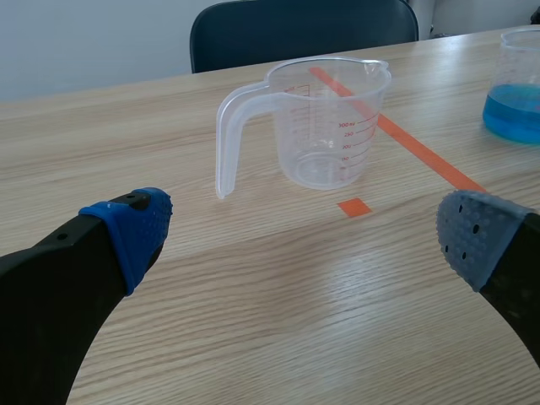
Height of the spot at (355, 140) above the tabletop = 5cm
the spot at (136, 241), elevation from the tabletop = 11cm
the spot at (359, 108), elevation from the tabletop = 7cm
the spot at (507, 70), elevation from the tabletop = 7cm
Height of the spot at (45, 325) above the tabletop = 12cm
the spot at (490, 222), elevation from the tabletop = 11cm
